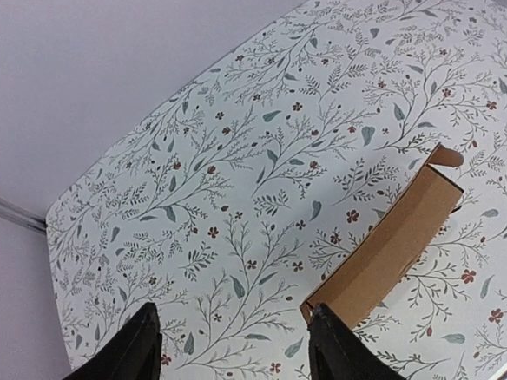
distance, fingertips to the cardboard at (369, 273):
18.9 cm.
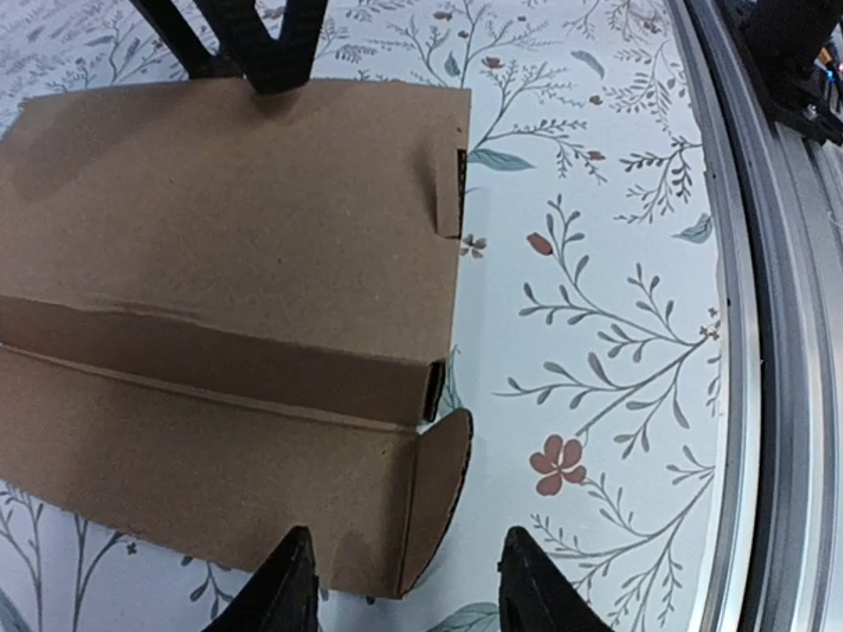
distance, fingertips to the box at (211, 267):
7.8 cm.
